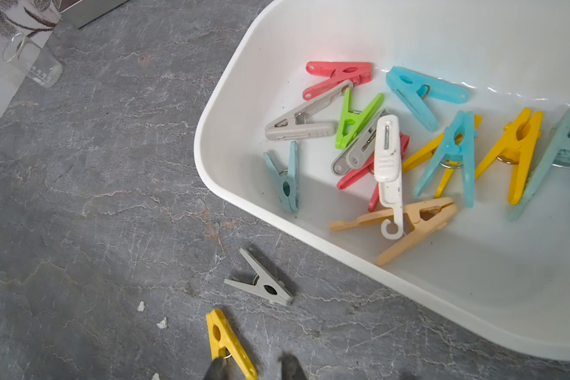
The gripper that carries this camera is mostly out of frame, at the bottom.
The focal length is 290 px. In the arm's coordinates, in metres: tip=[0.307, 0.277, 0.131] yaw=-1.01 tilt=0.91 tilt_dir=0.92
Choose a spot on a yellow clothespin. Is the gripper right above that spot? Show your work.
Yellow clothespin: pixel (230, 346)
Spot straight below the gripper: (321, 355)
Gap right in the picture ≈ -0.063 m
Gap up in the picture ≈ 0.004 m
Picture right, in the arm's axes = (cos(yaw), sin(yaw)) = (cos(-1.01), sin(-1.01)) = (0.532, -0.847)
Picture up, in the arm's axes = (-sin(yaw), cos(yaw)) = (0.847, 0.532)
Move = gap right × picture right + gap up × picture up = -0.063 × (0.532, -0.847) + 0.004 × (0.847, 0.532) = (-0.030, 0.055) m
Goal = tip + move = (0.307, 0.277) + (-0.030, 0.055) = (0.277, 0.332) m
Distance to move = √((-0.030)² + 0.055²) = 0.063 m
Lined up (within 0.02 m)? 0.063 ≥ 0.02, so no
